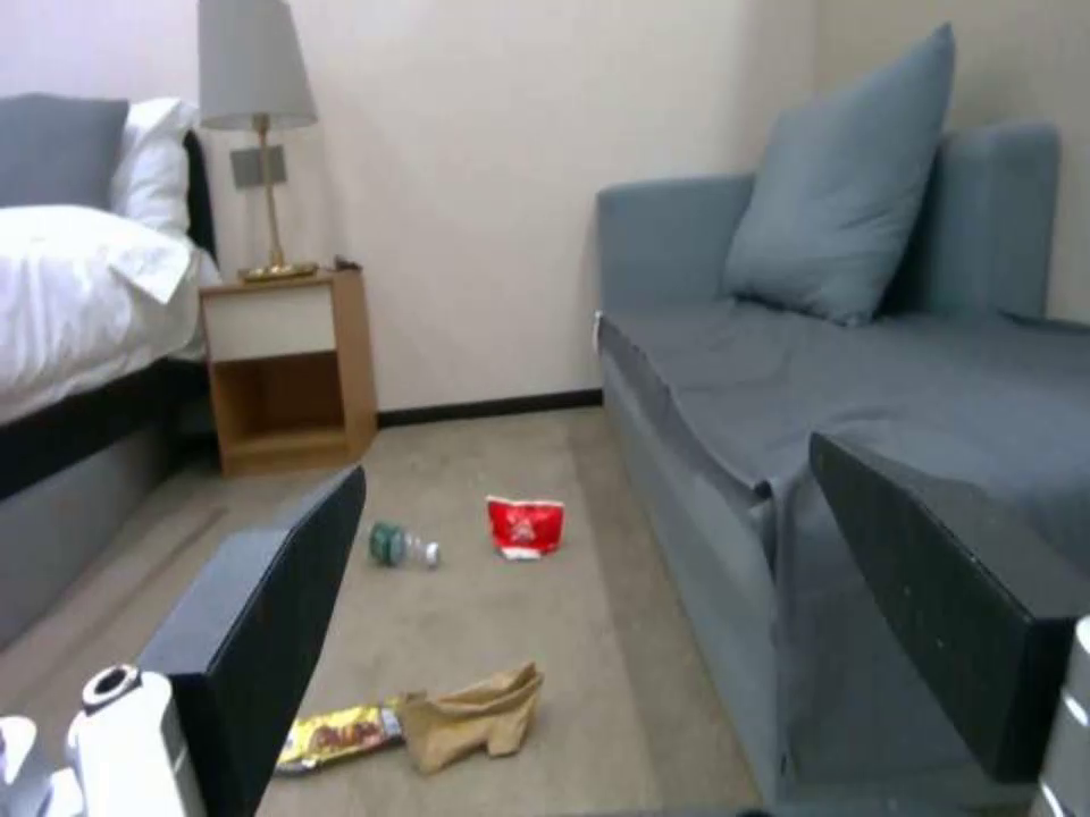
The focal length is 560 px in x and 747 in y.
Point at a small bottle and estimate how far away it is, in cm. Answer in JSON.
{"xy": [392, 542], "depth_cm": 114.7}
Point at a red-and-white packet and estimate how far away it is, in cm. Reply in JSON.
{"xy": [528, 529], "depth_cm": 115.7}
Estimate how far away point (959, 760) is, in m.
0.502
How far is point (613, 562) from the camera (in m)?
1.109
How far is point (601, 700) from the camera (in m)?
0.789
